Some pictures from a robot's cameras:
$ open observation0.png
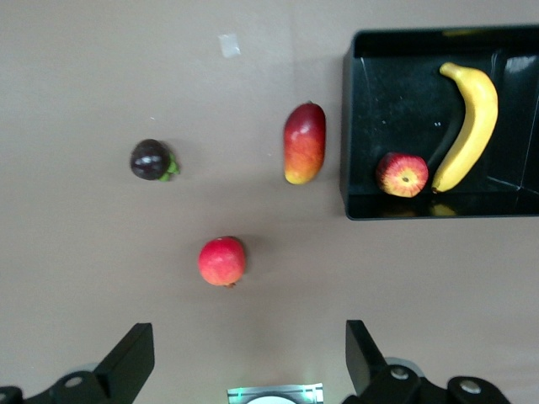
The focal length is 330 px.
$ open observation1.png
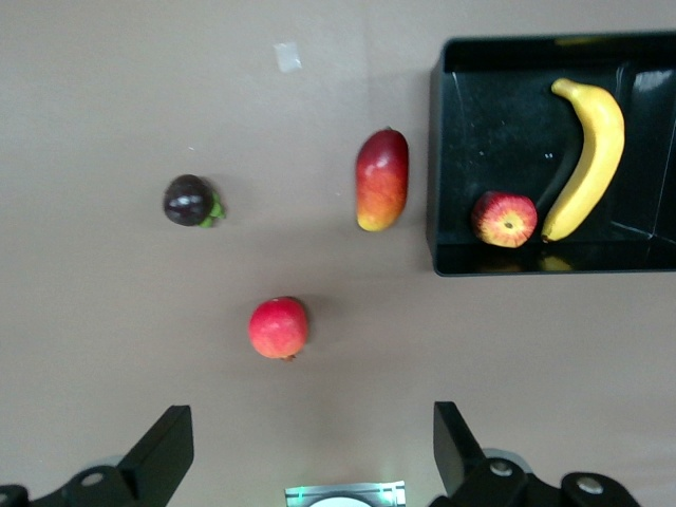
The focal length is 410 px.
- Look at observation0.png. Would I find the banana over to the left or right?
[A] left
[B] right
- B
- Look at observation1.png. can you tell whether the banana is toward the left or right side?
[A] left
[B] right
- B
